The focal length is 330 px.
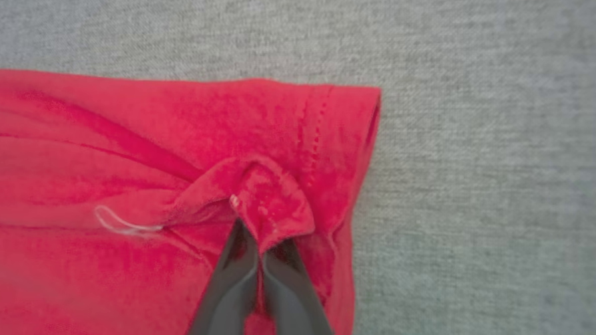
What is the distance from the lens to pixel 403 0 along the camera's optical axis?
101 millimetres

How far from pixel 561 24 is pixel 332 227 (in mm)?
78

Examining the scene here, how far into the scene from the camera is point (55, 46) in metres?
0.125

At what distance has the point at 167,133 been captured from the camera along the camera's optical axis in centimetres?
10.8

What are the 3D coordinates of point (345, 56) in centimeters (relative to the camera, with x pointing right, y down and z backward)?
(1.4, -3.3, -10.2)

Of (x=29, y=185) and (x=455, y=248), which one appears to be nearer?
(x=455, y=248)

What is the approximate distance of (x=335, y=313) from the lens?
0.093 m

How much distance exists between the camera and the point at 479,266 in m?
0.092

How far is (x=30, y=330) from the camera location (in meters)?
0.121

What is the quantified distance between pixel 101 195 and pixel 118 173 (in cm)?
1.2

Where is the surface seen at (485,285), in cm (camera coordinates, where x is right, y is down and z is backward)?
(4.9, 3.1, -9.1)

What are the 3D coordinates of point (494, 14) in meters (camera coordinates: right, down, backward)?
(0.051, -0.040, -0.096)

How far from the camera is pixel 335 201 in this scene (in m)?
0.097

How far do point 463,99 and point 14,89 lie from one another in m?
0.168

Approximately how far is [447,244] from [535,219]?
0.021 meters

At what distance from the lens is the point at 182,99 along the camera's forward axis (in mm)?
108

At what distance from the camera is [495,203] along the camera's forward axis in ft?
0.303

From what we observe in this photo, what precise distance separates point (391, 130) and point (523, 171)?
0.110ft

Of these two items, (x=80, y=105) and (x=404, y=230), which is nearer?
(x=404, y=230)

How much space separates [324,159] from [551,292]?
0.066 metres

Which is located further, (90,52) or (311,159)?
(90,52)
